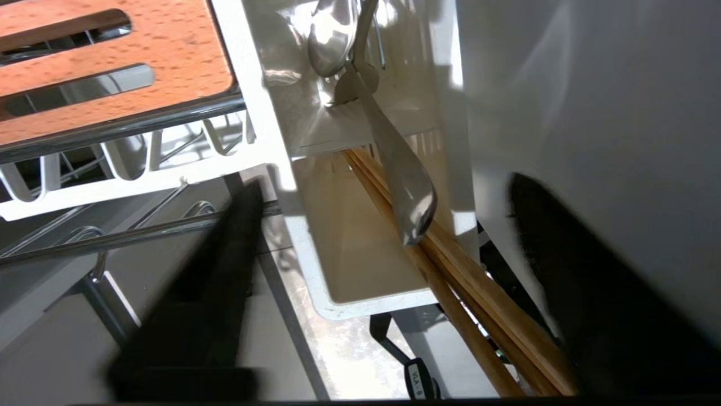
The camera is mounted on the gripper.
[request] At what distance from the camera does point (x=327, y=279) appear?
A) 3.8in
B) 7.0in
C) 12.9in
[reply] B)
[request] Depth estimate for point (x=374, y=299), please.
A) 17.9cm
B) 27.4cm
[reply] A)
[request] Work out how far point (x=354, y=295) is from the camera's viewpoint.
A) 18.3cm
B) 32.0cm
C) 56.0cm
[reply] A)
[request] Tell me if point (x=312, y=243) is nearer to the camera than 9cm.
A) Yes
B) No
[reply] B)
